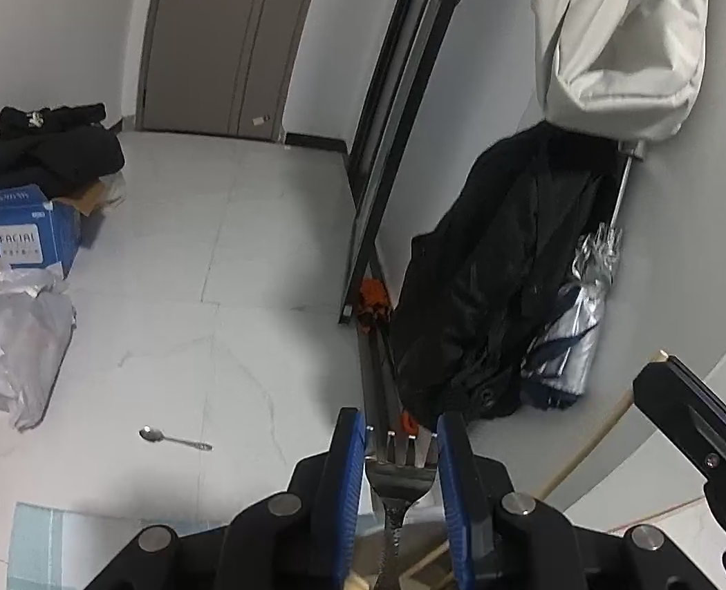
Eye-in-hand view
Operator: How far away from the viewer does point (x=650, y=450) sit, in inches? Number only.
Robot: 15.1
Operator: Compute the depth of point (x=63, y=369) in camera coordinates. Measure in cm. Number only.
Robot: 81.4
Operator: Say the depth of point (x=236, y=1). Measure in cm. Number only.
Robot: 173.5
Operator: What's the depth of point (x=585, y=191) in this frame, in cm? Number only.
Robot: 40.7
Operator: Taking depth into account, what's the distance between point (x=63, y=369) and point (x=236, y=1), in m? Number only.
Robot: 1.903
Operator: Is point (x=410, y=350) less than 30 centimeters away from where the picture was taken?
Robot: No
